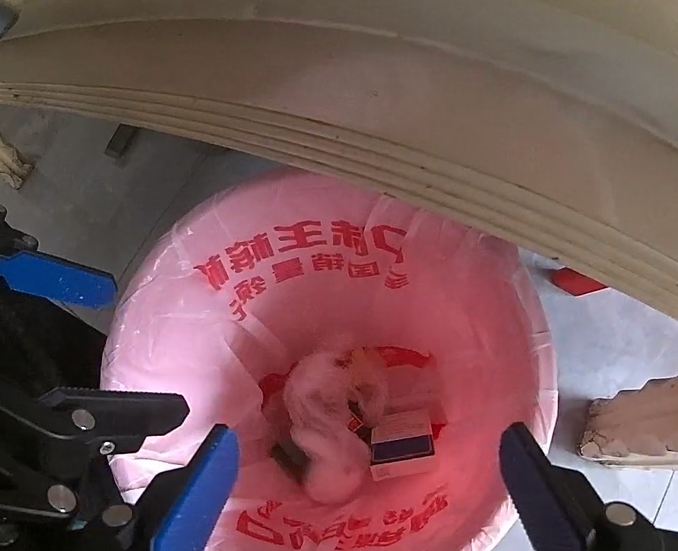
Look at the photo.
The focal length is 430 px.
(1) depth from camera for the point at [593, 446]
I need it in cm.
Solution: 35.3 cm
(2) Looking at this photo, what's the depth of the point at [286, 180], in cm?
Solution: 25.6 cm
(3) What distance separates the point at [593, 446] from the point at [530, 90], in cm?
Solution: 41.5 cm
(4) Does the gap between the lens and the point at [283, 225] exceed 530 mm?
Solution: no
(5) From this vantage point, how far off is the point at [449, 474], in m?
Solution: 0.288 m
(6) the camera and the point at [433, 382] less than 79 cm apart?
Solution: yes
